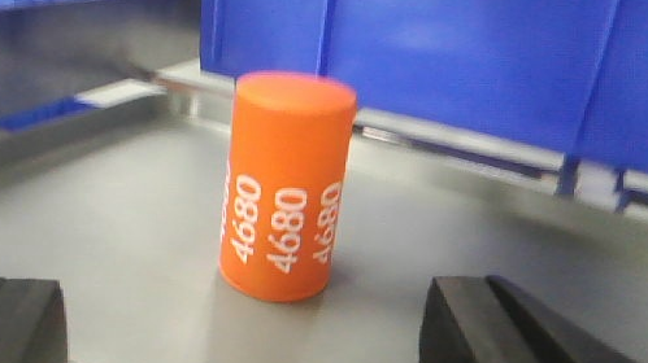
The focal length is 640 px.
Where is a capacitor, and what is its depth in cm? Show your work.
Position in the image: (286, 184)
Edges: (227, 177), (341, 196)
Apparent span = √((341 − 227)² + (196 − 177)²) = 116 px
Physical span ≈ 4.6 cm
Depth = focal length × physical span ÷ apparent span = 640 × 4.6 ÷ 116 = 25.4 cm
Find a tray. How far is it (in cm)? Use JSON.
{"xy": [95, 237], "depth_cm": 29.4}
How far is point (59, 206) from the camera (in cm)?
31.8
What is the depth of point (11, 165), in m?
0.35
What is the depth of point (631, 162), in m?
0.45
